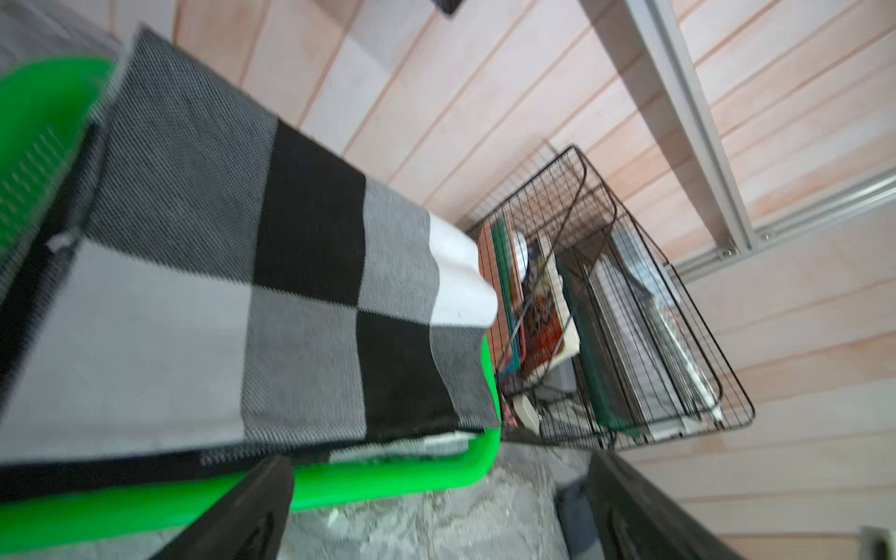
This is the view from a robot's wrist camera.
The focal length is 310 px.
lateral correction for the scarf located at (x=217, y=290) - Left
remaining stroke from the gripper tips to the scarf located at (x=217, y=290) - 10.6 cm
